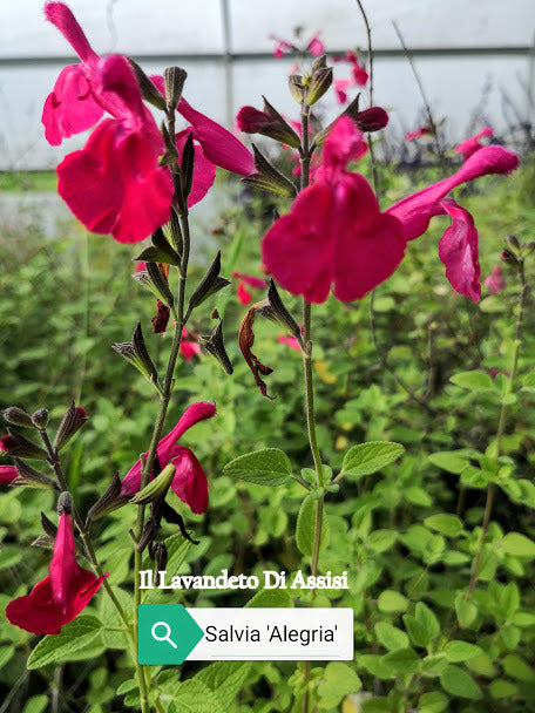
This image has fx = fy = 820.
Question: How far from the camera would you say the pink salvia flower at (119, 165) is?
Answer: around 15.6 centimetres

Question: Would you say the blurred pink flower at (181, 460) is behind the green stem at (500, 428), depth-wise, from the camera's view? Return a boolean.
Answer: false

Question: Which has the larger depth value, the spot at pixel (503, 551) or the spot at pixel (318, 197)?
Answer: the spot at pixel (503, 551)

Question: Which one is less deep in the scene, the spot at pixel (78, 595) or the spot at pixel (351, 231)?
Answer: the spot at pixel (351, 231)

